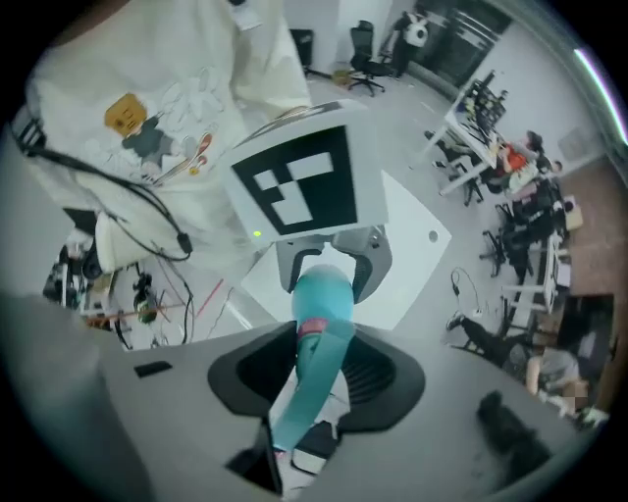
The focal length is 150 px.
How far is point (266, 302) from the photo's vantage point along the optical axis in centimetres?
54.9

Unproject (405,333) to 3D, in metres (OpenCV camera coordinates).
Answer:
(0.919, 0.849, 1.289)

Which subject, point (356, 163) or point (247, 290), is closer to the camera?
point (356, 163)

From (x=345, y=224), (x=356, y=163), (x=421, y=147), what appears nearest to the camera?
(x=356, y=163)

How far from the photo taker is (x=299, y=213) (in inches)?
3.77

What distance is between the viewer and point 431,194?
1.481 metres

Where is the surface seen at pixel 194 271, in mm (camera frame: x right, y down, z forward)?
(-1349, 208, 1352)

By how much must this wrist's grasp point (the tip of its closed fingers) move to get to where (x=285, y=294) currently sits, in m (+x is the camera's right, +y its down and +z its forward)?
(-0.117, 0.111, 0.445)

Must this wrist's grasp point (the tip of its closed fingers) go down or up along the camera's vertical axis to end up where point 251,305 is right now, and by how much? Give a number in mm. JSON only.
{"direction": "down", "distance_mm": 462}

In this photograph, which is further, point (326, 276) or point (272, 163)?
point (326, 276)

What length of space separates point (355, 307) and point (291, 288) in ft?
1.414

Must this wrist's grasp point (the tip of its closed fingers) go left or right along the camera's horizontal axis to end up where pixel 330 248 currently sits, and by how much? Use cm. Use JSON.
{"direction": "right", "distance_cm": 5.7}

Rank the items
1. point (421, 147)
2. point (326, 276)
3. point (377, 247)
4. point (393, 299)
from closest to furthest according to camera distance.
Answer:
point (377, 247), point (326, 276), point (393, 299), point (421, 147)

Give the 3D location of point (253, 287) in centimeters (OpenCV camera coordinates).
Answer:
(-25.2, 14.2, 55.3)

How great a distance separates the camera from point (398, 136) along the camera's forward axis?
5.199 ft

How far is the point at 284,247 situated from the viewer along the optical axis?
15.3 cm

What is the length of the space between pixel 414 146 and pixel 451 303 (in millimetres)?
2094

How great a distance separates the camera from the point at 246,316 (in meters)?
1.304

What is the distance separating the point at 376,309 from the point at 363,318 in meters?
0.062

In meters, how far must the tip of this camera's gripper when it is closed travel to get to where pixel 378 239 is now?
0.096

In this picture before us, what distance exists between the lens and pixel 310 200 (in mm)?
88

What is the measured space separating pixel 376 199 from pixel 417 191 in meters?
1.930

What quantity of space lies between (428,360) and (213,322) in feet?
7.975

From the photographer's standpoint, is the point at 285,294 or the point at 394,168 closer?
the point at 285,294

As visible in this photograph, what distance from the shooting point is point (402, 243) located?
22.73 inches

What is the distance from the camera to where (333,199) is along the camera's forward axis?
8.7 centimetres

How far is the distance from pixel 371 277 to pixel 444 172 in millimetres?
2494
